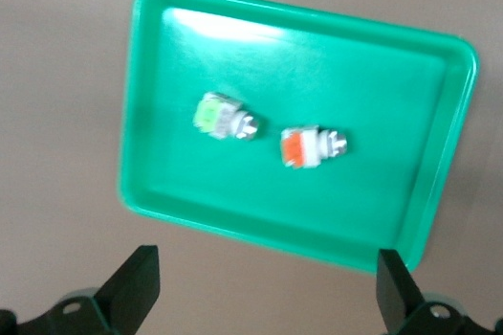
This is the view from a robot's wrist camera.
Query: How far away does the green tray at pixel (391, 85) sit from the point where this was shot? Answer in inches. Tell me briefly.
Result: Estimated at 14.8 inches.
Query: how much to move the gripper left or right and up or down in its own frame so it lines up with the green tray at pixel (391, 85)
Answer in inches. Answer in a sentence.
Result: Move 4.4 inches right and 3.5 inches up.
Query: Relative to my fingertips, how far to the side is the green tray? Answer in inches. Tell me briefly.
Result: About 4.4 inches right, I think.
